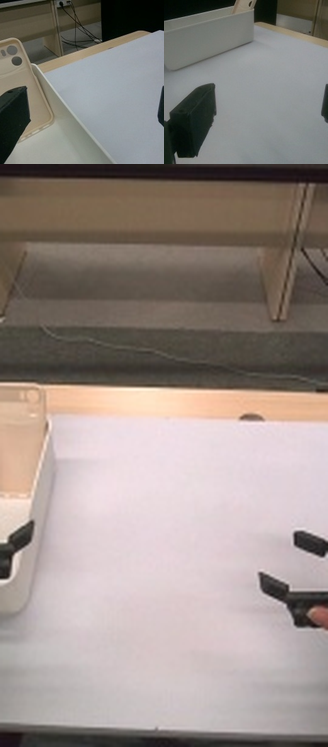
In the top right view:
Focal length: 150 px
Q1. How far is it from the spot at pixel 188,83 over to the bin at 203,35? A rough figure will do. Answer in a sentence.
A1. The bin at 203,35 lies at a distance from the spot at pixel 188,83 of about 12 cm.

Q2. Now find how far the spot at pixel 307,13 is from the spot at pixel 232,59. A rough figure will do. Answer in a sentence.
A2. The distance from the spot at pixel 232,59 to the spot at pixel 307,13 is 154 cm.

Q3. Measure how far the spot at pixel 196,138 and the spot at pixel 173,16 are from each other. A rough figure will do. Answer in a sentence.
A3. The spot at pixel 173,16 lies at a distance from the spot at pixel 196,138 of about 70 cm.

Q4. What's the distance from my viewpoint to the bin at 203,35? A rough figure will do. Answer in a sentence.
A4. Relative to the camera, the bin at 203,35 sits at a depth of 36 cm.

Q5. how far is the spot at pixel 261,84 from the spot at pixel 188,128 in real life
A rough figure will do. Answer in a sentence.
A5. A straight line from the spot at pixel 188,128 to the spot at pixel 261,84 would be 24 cm long.

